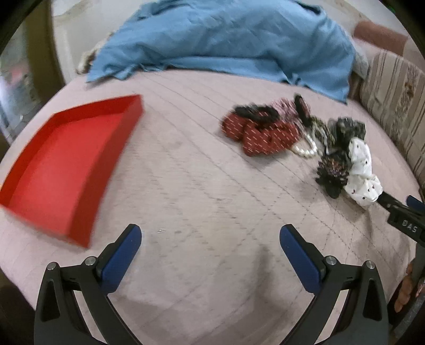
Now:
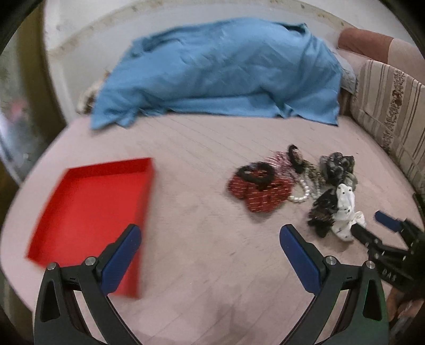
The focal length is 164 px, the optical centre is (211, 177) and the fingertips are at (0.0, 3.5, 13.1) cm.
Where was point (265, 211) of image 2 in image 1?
[265, 153]
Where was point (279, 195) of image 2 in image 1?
[283, 140]
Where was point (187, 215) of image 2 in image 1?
[168, 152]
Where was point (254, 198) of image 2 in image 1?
[252, 139]
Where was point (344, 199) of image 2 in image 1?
[359, 153]
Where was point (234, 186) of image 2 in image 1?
[229, 125]
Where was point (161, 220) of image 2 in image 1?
[136, 156]
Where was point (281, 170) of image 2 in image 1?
[286, 119]
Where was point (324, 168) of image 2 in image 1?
[334, 130]
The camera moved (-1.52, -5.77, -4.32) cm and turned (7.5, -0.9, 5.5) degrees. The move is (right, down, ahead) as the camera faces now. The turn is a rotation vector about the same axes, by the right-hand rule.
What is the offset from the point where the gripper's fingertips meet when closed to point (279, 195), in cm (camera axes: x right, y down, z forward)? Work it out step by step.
In image 1: (283, 140)
Lens distortion: too large to triangulate
Depth by eye: about 23.1 cm
Right of the camera: about 10.3 cm
Down from the camera: about 2.7 cm
Offset = (right, down, depth) - fingertips = (10.3, 2.7, 23.1) - (0.0, 3.5, 13.1) = (10.3, -0.8, 10.0) cm
Between the fingers? no
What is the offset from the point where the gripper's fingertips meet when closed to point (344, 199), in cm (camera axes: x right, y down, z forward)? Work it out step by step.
In image 1: (359, 153)
Lens distortion: too large to triangulate
Depth by eye: about 17.6 cm
Right of the camera: about 19.3 cm
Down from the camera: about 3.2 cm
Offset = (right, down, depth) - fingertips = (19.3, 3.2, 17.6) - (0.0, 3.5, 13.1) = (19.3, -0.3, 4.5) cm
Between the fingers? no
